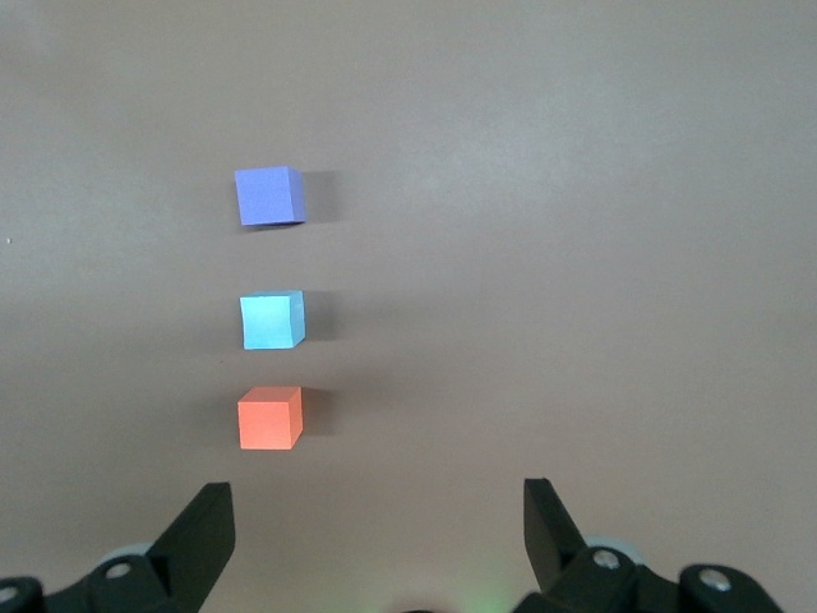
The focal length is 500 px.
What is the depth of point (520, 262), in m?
0.607
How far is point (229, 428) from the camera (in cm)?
65.4
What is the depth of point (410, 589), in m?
0.685
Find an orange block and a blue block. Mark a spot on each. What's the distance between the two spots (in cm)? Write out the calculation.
Orange block: pixel (271, 415), depth ≈ 58.7 cm
Blue block: pixel (273, 316), depth ≈ 56.0 cm
Gap across the image ≈ 12.0 cm
Depth gap = 58.7 - 56.0 = 2.7 cm
Distance = √(gap across the image² + depth gap²) = √(12.0² + 2.7²) = 12.3 cm
